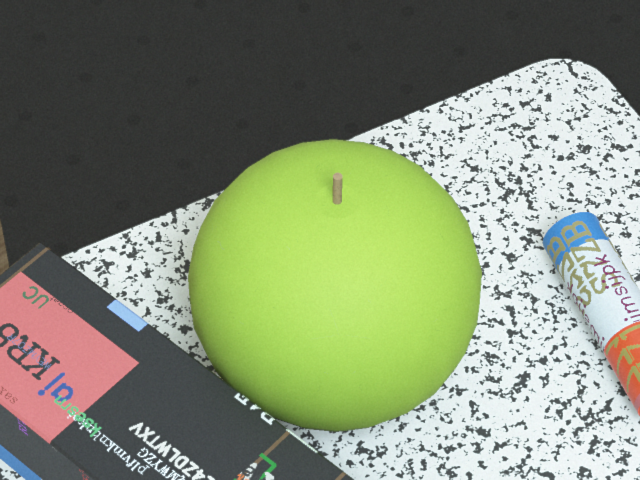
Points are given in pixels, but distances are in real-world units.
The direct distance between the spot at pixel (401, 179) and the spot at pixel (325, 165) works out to 2.1 cm.
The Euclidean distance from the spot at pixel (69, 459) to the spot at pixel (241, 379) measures 5.1 cm.
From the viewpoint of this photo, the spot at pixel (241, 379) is 54.2 cm away.
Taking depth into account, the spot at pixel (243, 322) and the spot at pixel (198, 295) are 2.0 cm apart.
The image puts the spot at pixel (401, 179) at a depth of 54.1 cm.
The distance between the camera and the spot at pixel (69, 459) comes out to 52.8 cm.
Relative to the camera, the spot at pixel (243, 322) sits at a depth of 53.0 cm.
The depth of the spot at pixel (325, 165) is 54.1 cm.
